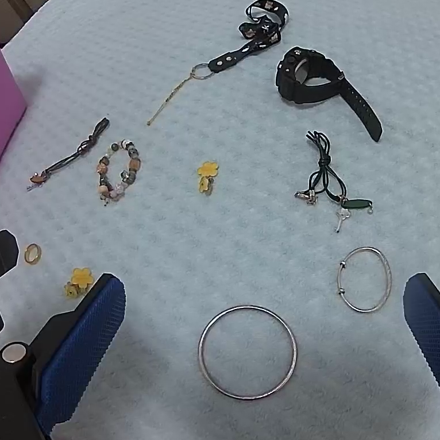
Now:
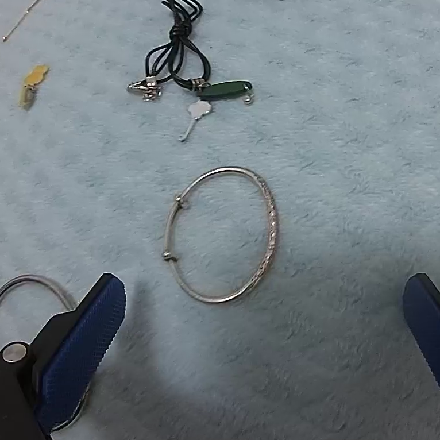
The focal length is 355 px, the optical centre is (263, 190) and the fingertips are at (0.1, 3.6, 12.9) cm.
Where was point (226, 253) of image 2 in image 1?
[368, 290]
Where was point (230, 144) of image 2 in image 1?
[363, 235]
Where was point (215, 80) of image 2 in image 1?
[350, 197]
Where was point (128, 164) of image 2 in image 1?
[306, 243]
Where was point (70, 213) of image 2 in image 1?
[271, 269]
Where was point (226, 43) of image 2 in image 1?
[351, 173]
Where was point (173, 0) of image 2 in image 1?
[315, 138]
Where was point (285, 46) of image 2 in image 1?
[384, 178]
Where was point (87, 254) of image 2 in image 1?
[289, 293]
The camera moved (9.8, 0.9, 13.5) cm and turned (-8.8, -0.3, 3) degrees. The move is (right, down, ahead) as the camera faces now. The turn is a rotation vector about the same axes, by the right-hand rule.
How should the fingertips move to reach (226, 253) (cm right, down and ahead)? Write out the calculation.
In image 1: (368, 290)
Lens distortion: too large to triangulate
Depth ≈ 12.7 cm
Right of the camera = (x − centre x) × depth ÷ focal length = (226 − 263) × 12.7 ÷ 355 = -1.3 cm
Down from the camera = (y − centre y) × depth ÷ focal length = (253 − 190) × 12.7 ÷ 355 = 2.3 cm
From the fingertips = (right, down, depth) − fingertips = (-1.3, 2.3, 12.7) − (0.1, 3.6, 12.9) = (-1.4, -1.3, -0.2) cm
Is that point where the fingertips would close? maybe
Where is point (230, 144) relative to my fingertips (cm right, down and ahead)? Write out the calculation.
In image 1: (363, 235)
Lens distortion: small
Without the rotation = (363, 235) rotated by (8.8, 0.3, -3) degrees = (365, 175)
Shift in x = 365 − 230 = 135 px
Pixels from centre = 365 − 263 = 102 px
Depth = (focal length × move right − pixels from centre × move ahead) ÷ shift = (355 × 9.8 − 102 × 13.5) ÷ 135 = (3479 − 1377) ÷ 135 = 2102 ÷ 135 = 15.6 cm
Right of the camera = (x − centre x) × depth ÷ focal length = (230 − 263) × 15.6 ÷ 355 = -1.5 cm
Down from the camera = (y − centre y) × depth ÷ focal length = (144 − 190) × 15.6 ÷ 355 = -2.0 cm
From the fingertips = (right, down, depth) − fingertips = (-1.5, -2.0, 15.6) − (0.1, 3.6, 12.9) = (-1.6, -5.6, 2.7) cm
Is that point where the fingertips would close? no
